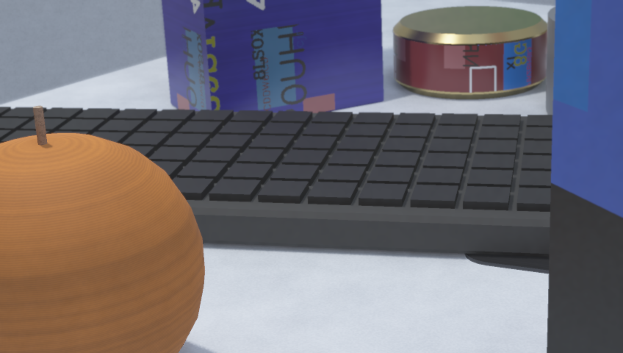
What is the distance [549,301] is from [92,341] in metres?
0.115

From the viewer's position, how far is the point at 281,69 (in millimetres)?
566

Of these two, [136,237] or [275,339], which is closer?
[136,237]

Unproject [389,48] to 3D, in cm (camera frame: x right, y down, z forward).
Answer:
(4.9, -8.2, 71.8)

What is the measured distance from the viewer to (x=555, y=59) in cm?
21.3

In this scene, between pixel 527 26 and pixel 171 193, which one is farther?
pixel 527 26

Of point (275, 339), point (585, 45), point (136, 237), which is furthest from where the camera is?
point (275, 339)

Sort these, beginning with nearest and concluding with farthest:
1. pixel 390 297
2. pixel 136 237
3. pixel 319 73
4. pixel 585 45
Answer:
pixel 585 45 → pixel 136 237 → pixel 390 297 → pixel 319 73

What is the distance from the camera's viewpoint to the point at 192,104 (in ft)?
1.901

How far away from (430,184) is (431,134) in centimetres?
7.0

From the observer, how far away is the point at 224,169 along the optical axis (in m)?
0.453

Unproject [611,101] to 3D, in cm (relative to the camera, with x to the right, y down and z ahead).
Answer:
(5.3, -1.3, 20.0)

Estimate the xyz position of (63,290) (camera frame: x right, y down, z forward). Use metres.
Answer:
(-0.060, 0.028, 0.275)

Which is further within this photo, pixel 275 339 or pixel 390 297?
pixel 390 297

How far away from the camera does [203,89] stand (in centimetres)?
56.1

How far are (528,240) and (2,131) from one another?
252mm

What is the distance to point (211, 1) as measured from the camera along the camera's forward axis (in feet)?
1.771

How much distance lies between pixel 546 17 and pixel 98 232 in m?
0.564

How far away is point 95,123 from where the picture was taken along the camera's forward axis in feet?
1.707

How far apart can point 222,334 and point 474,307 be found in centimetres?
8.1

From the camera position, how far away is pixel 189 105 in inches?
23.03

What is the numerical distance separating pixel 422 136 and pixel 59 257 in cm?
23.3

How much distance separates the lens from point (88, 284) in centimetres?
27.6
